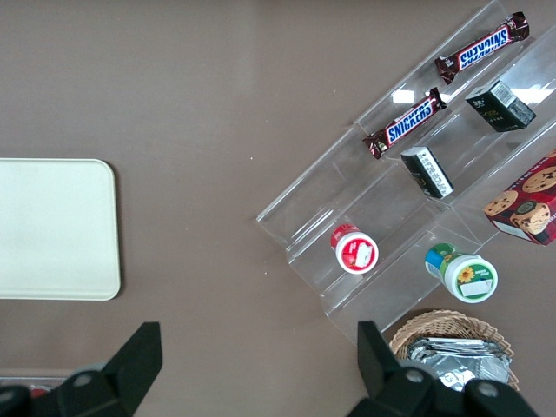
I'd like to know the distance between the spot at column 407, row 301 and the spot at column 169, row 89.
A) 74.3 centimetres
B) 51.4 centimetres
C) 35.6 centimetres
B) 51.4 centimetres
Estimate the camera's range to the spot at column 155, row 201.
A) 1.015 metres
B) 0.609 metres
B) 0.609 metres
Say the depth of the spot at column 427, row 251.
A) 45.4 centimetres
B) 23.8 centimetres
A) 45.4 centimetres
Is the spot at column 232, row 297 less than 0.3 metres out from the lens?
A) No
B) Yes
A) No
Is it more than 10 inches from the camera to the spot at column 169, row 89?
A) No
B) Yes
B) Yes
